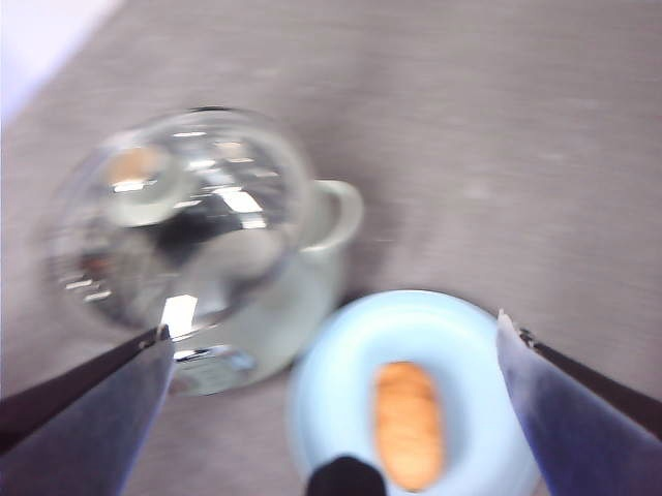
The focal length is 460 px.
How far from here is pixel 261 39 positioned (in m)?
0.733

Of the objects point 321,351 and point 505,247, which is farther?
point 505,247

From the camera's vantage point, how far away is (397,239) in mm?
490

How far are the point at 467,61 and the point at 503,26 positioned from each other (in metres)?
0.079

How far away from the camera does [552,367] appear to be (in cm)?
8.6

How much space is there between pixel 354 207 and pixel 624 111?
34.7 centimetres

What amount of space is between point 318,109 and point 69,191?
323mm

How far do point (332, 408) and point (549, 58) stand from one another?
0.486m

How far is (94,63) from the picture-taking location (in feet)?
2.632

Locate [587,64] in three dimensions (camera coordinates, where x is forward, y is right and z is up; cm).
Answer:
(55.5, 29.4, 21.6)

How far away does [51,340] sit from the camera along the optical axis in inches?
20.44

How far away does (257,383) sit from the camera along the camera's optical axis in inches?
15.74

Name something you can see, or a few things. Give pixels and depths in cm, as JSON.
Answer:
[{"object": "potato", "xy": [408, 422], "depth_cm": 8.1}]

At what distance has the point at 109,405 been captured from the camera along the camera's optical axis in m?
0.079

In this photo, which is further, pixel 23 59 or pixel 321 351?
pixel 23 59

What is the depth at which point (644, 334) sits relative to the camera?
15.28 inches

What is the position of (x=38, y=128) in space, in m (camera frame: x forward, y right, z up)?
(0.738, -0.473, 0.186)

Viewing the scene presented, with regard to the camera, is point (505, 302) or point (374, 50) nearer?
point (505, 302)
